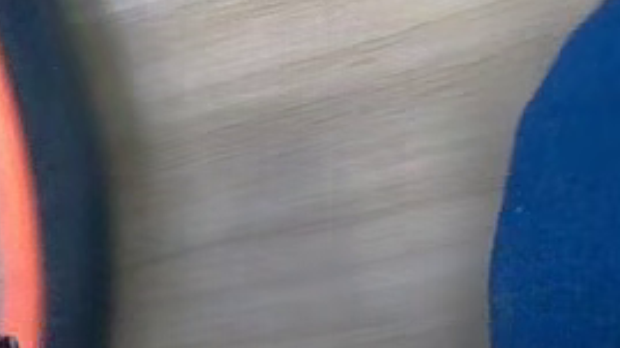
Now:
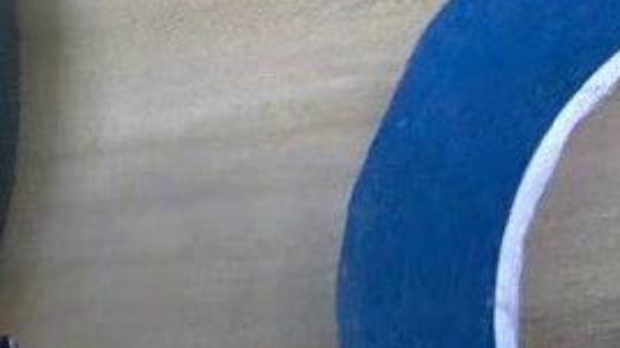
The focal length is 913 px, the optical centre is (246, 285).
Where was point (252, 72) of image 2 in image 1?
[340, 164]
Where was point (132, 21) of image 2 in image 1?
[223, 130]
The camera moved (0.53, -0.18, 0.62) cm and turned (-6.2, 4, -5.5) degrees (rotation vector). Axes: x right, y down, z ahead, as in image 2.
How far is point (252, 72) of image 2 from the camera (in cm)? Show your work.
Same point in image 1: (340, 164)
Lens distortion: small
Without the rotation = (340, 164) rotated by (6.2, -4, 5.5) degrees = (293, 69)
Shift in x = 293 - 252 = 41 px
Pixels from centre = 293 - 246 = 47 px
Depth = (focal length * move right - pixels from centre * move ahead) / shift = (913 * 0.53 - 47 * 0.62) / 41 = (483.89 - 29.14) / 41 = 454.75 / 41 = 11.1 cm
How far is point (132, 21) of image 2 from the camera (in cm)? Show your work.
Same point in image 1: (223, 130)
Lens distortion: small
Without the rotation = (223, 130) rotated by (6.2, -4, 5.5) degrees = (178, 21)
Shift in x = 178 - 132 = 46 px
Pixels from centre = 178 - 246 = -68 px
Depth = (focal length * move right - pixels from centre * move ahead) / shift = (913 * 0.53 - (-68) * 0.62) / 46 = (483.89 - (-42.16)) / 46 = 526.05 / 46 = 11.4 cm
